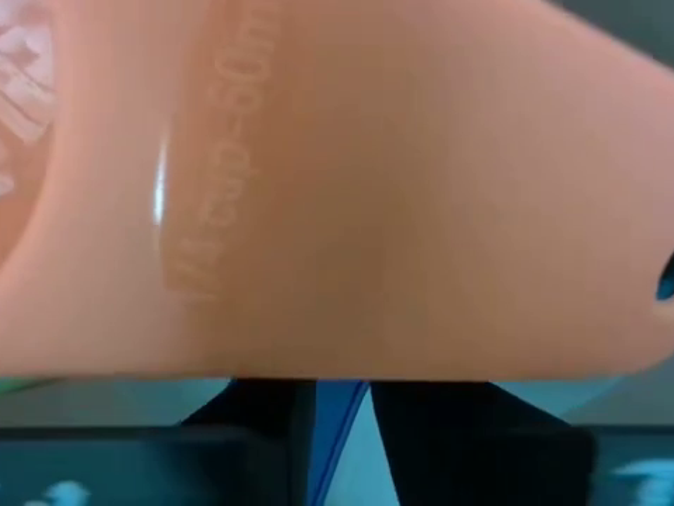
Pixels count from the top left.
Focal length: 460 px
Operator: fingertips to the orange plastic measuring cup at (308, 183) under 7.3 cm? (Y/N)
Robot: Y
